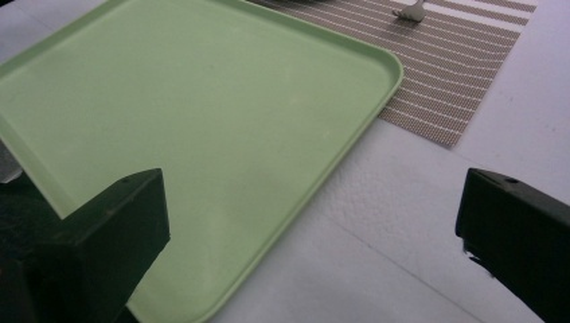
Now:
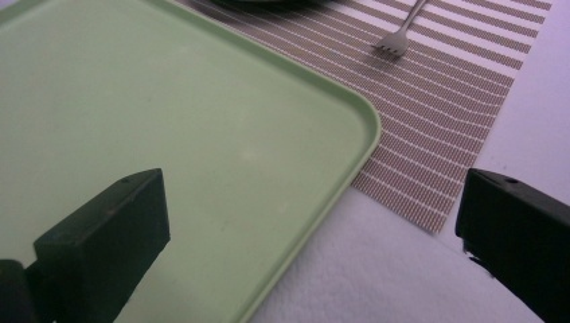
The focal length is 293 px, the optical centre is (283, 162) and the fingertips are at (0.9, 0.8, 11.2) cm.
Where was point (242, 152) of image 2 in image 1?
[290, 99]
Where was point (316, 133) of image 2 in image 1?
[349, 83]
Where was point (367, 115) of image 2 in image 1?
[391, 65]
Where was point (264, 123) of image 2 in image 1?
[305, 78]
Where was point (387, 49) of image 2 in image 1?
[407, 15]
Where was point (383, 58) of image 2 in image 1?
[403, 25]
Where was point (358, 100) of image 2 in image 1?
[382, 54]
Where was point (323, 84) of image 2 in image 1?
[351, 44]
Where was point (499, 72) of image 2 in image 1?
[506, 28]
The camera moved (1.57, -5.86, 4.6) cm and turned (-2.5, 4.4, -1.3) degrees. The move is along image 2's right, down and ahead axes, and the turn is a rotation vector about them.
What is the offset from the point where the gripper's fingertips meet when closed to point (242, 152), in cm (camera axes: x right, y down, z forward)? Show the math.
In image 1: (290, 99)
Lens distortion: small
Corrected for the turn = (290, 99) rotated by (2.5, -4.4, 1.3) degrees = (269, 85)
Parallax in y = 85 - 152 = -67 px
Pixels from centre = 85 - 162 = -77 px
Depth = (focal length * move down - pixels from centre * move ahead) / parallax = (293 * (-5.86) - (-77) * 4.6) / (-67) = (-1716.98 - (-354.2)) / (-67) = -1362.78 / (-67) = 20.3 cm
Right of the camera = (x - centre x) * depth / focal length = (242 - 283) * 20.3 / 293 = -2.8 cm
Down from the camera = (y - centre y) * depth / focal length = (152 - 162) * 20.3 / 293 = -0.7 cm
Offset = (right, down, depth) - fingertips = (-2.8, -0.7, 20.3) - (0.9, 0.8, 11.2) = (-3.7, -1.5, 9.1) cm
Between the fingers? no
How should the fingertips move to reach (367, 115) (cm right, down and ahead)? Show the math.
In image 1: (391, 65)
Lens distortion: small
Corrected for the turn = (391, 65) rotated by (2.5, -4.4, 1.3) degrees = (370, 55)
Parallax in y = 55 - 115 = -60 px
Pixels from centre = 55 - 162 = -107 px
Depth = (focal length * move down - pixels from centre * move ahead) / parallax = (293 * (-5.86) - (-107) * 4.6) / (-60) = (-1716.98 - (-492.2)) / (-60) = -1224.78 / (-60) = 20.4 cm
Right of the camera = (x - centre x) * depth / focal length = (367 - 283) * 20.4 / 293 = 5.8 cm
Down from the camera = (y - centre y) * depth / focal length = (115 - 162) * 20.4 / 293 = -3.3 cm
Offset = (right, down, depth) - fingertips = (5.8, -3.3, 20.4) - (0.9, 0.8, 11.2) = (4.9, -4.1, 9.2) cm
Between the fingers? no
